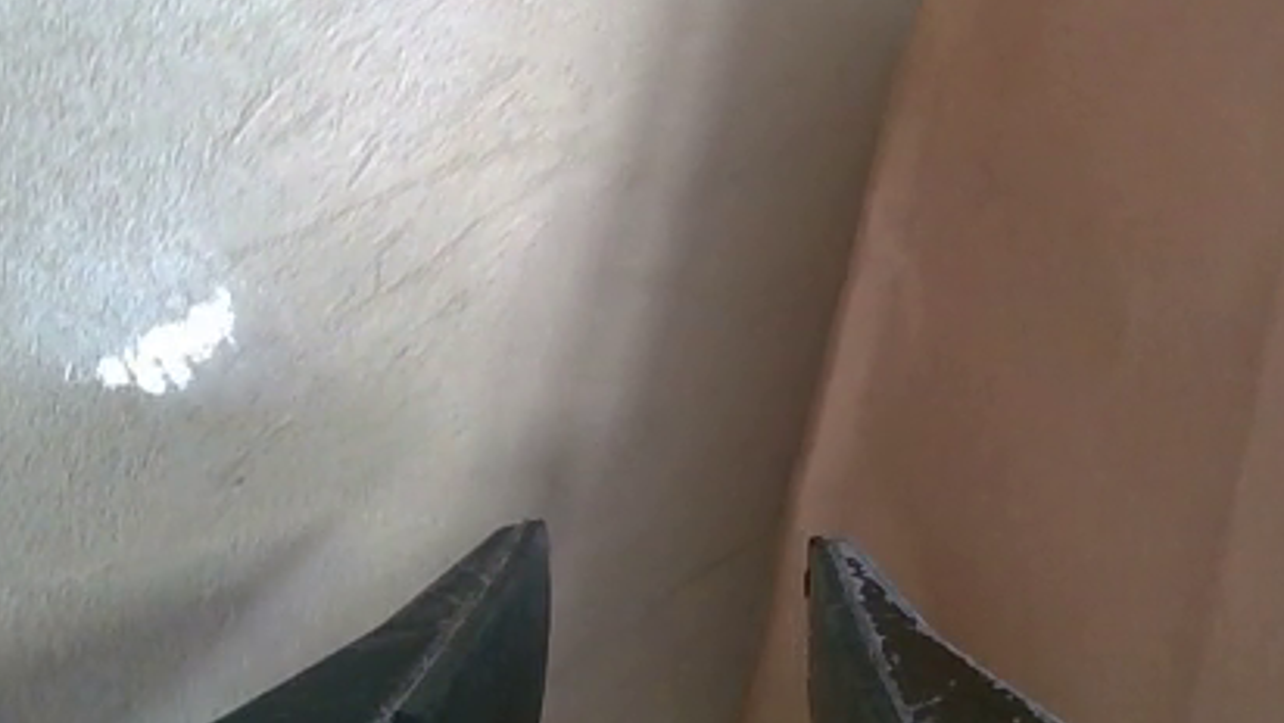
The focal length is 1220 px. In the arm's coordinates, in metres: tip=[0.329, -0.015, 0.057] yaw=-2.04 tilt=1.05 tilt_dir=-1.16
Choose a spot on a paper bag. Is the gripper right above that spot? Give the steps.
Paper bag: at (1273, 394)
Where the gripper would land: (446, 505)
Offset right in the picture ≈ 0.058 m
Offset up in the picture ≈ 0.020 m
Picture right, in the arm's axes = (cos(yaw), sin(yaw)) = (cos(-2.04), sin(-2.04)) = (-0.452, -0.892)
Picture up, in the arm's axes = (-sin(yaw), cos(yaw)) = (0.892, -0.452)
Move = offset right × picture right + offset up × picture up = 0.058 × (-0.452, -0.892) + 0.020 × (0.892, -0.452) = (-0.008, -0.061) m
New position = tip + move = (0.329, -0.015) + (-0.008, -0.061) = (0.321, -0.076) m
Length of the move = √((-0.008)² + (-0.061)²) = 0.062 m
Lined up (within 0.02 m)? 0.062 ≥ 0.02, so no
